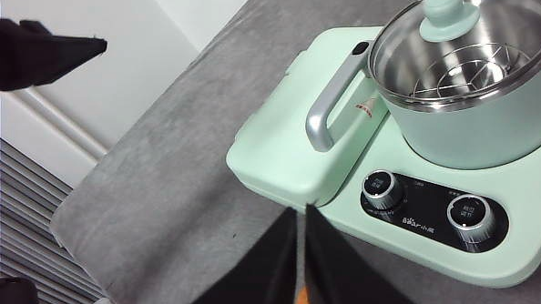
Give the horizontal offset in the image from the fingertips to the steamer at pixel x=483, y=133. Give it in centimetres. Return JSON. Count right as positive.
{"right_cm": 14.9}
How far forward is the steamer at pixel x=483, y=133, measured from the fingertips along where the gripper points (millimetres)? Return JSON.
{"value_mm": 204}
